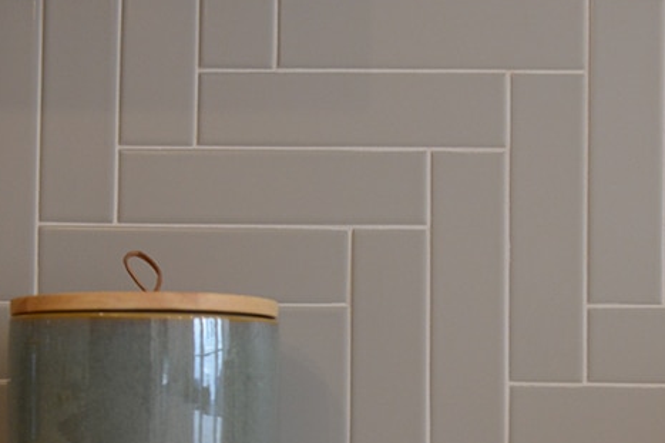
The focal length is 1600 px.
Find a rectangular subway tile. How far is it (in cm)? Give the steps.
Pixel: (200, 259)
Endpoints: (40, 254), (345, 265)
Size in pixels = √((345 − 40)² + (265 − 254)²) = 305 px
Physical size ≈ 20.7 cm
Depth = focal length × physical size ÷ size in pixels = 1600 × 20.7 ÷ 305 = 108.6 cm
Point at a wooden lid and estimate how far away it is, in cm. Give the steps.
Pixel: (147, 304)
Endpoints: (10, 301), (275, 304)
Size in pixels = √((275 − 10)² + (304 − 301)²) = 265 px
Physical size ≈ 15.4 cm
Depth = focal length × physical size ÷ size in pixels = 1600 × 15.4 ÷ 265 = 93.0 cm
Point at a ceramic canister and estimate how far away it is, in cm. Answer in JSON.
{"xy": [141, 432], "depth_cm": 92.6}
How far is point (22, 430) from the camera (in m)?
0.950
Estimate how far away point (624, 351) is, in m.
1.087
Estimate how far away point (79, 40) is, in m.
1.096
